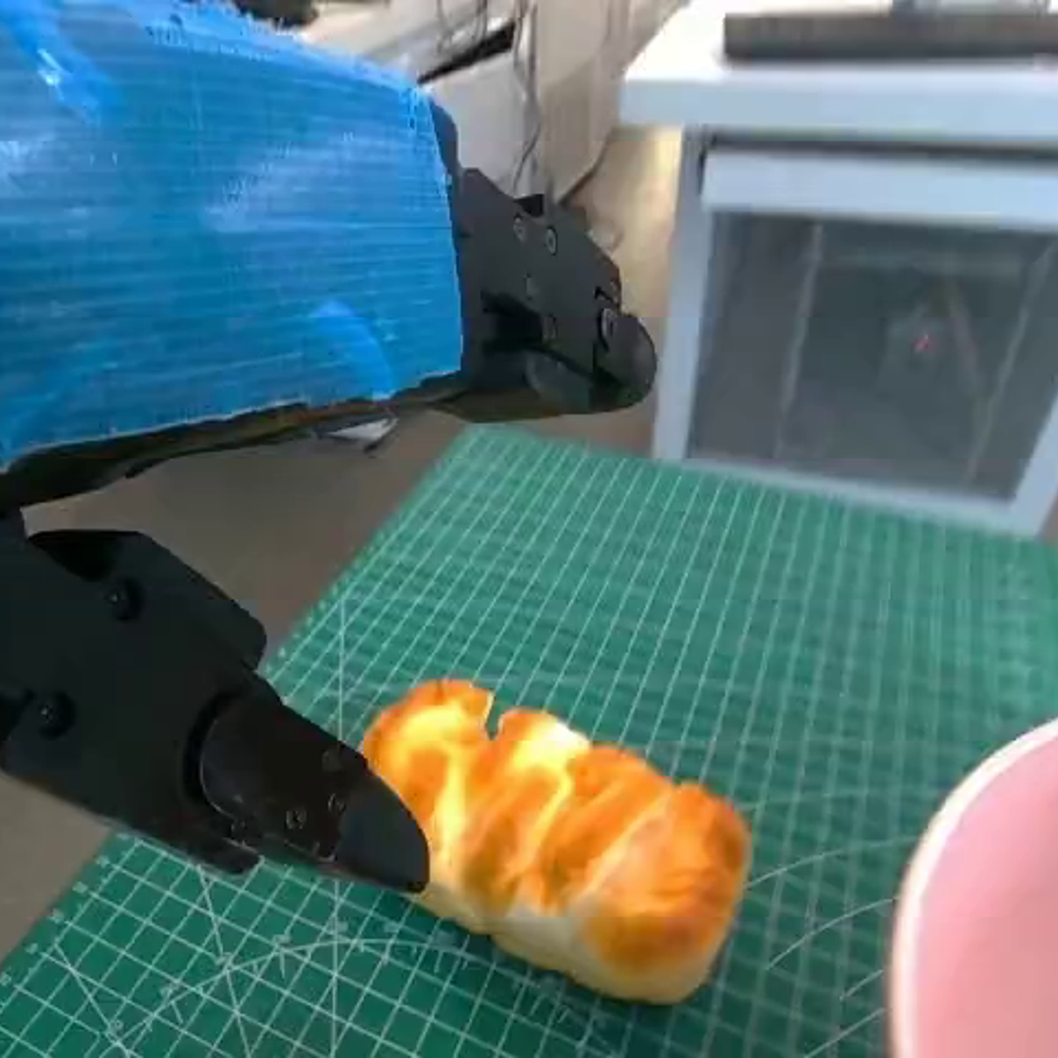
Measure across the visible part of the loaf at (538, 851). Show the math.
Physical span: about 5.8 cm
Opposite edges: (496, 941), (590, 741)
Span in pixels = sqrt((590 - 496)^2 + (941 - 741)^2) = 221 px
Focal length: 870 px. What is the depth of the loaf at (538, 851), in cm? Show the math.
Depth = focal length * physical span / span in pixels = 870 * 5.8 / 221 = 22.8 cm
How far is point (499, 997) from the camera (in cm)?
22.4
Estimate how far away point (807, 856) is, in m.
0.25
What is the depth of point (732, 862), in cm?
21.5
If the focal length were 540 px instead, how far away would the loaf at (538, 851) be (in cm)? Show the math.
Depth = focal length * physical span / span in pixels = 540 * 5.8 / 221 = 14.2 cm
